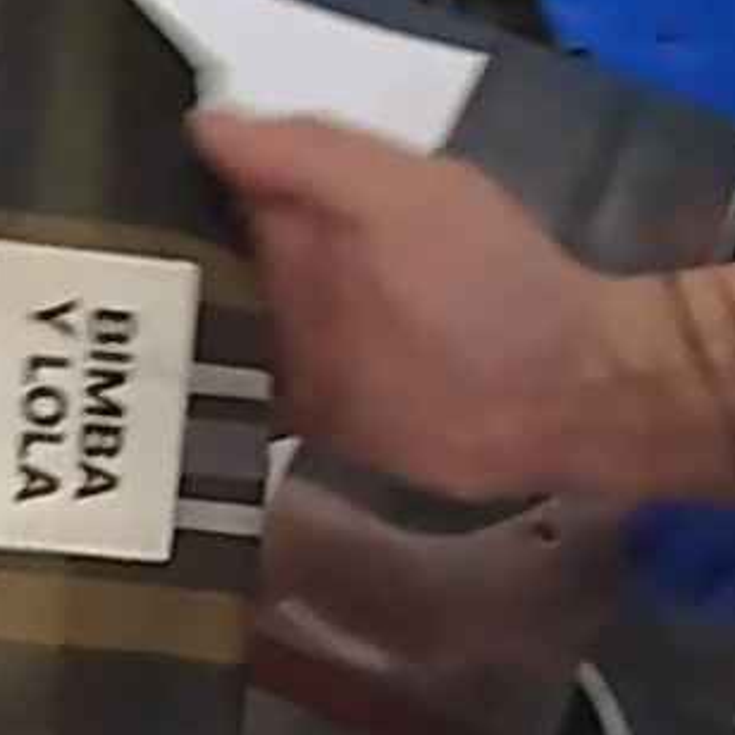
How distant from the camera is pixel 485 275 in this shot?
1.007 ft

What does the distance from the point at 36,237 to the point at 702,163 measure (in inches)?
10.89

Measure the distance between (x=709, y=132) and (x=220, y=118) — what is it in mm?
238

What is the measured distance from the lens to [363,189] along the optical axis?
30.1cm

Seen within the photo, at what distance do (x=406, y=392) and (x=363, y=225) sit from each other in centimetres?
4.2

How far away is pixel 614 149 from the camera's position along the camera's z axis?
49.7 cm

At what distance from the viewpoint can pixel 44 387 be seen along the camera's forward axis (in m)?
0.276

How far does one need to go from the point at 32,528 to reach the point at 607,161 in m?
0.287

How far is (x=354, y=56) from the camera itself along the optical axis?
0.490 meters

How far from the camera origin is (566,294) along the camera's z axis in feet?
1.017

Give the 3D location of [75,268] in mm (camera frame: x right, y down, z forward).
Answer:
(-57, -19, 276)

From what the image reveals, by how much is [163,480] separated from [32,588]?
0.034m

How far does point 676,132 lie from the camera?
48.8 cm

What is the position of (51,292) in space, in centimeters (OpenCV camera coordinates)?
(-6.2, -1.5, 27.5)

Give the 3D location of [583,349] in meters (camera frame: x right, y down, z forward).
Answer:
(0.046, -0.004, 0.314)

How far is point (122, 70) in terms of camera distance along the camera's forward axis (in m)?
0.290

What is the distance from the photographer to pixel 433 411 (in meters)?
0.326
